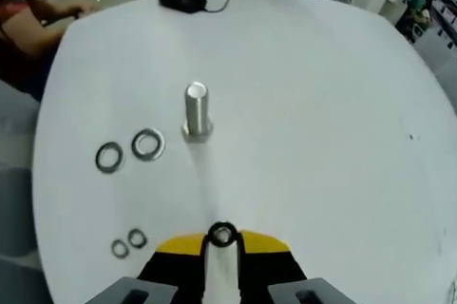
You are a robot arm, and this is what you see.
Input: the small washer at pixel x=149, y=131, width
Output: 3.6 centimeters
